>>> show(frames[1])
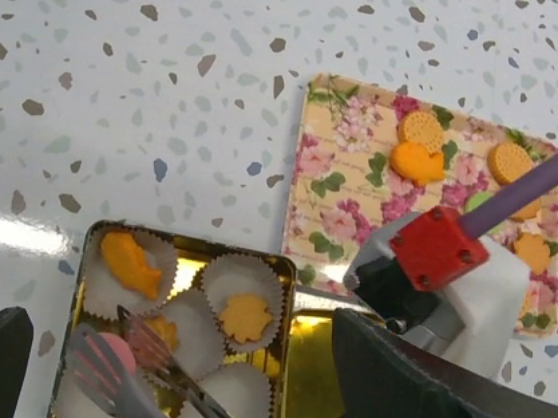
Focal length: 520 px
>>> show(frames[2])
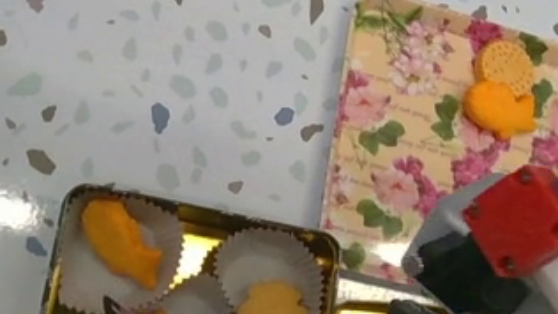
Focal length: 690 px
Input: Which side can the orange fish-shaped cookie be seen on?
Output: right
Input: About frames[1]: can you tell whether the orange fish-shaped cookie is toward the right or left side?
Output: right
